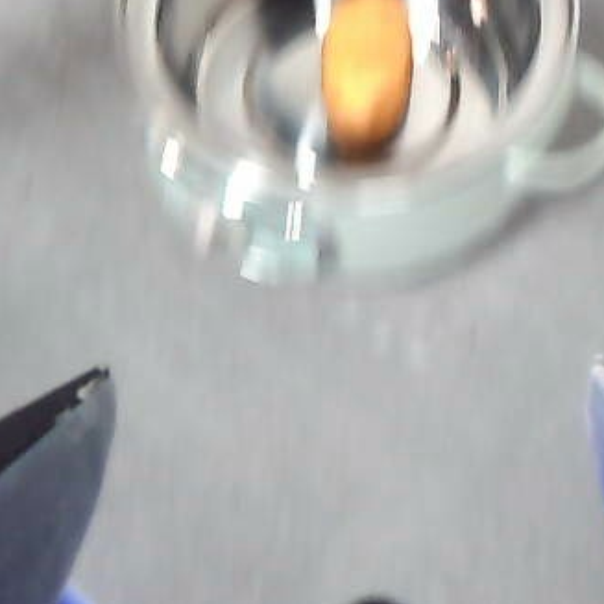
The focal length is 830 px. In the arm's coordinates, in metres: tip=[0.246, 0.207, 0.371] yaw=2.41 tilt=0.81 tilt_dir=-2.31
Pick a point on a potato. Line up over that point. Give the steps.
Potato: pixel (366, 67)
Where the gripper would land: (352, 550)
Gap right in the picture ≈ 0.003 m
Gap up in the picture ≈ 0.236 m
Picture right, in the arm's axes = (cos(yaw), sin(yaw)) = (cos(2.41), sin(2.41)) = (-0.744, 0.668)
Picture up, in the arm's axes = (-sin(yaw), cos(yaw)) = (-0.668, -0.744)
Move = gap right · picture right + gap up · picture up = 0.003 · (-0.744, 0.668) + 0.236 · (-0.668, -0.744) = (-0.160, -0.174) m
Goal = tip + move = (0.246, 0.207) + (-0.160, -0.174) = (0.086, 0.033) m
Distance to move = √((-0.160)² + (-0.174)²) = 0.236 m
Lined up before the move (within 0.02 m)? 0.236 ≥ 0.02, so no
